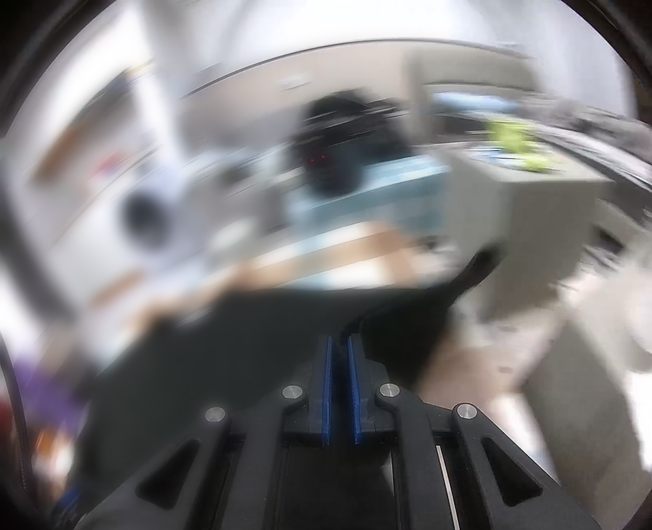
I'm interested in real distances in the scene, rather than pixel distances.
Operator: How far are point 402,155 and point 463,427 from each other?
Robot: 129.3 cm
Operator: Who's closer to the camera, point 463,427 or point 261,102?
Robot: point 463,427
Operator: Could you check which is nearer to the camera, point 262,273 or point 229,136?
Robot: point 262,273
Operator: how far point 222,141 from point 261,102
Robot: 62.7 cm
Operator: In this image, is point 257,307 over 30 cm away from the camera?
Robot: yes
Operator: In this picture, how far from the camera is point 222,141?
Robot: 179.7 cm
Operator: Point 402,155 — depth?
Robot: 111.8 cm
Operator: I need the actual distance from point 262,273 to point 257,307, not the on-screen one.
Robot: 9.5 cm
